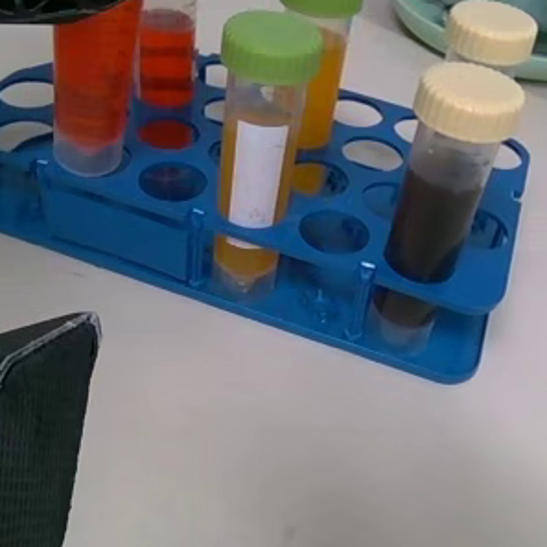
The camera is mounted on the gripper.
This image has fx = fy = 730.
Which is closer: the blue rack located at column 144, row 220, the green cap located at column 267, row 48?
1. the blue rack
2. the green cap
2
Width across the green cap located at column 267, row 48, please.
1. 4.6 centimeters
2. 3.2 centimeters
2
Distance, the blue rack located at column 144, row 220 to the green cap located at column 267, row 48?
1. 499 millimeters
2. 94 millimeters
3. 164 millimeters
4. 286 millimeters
2
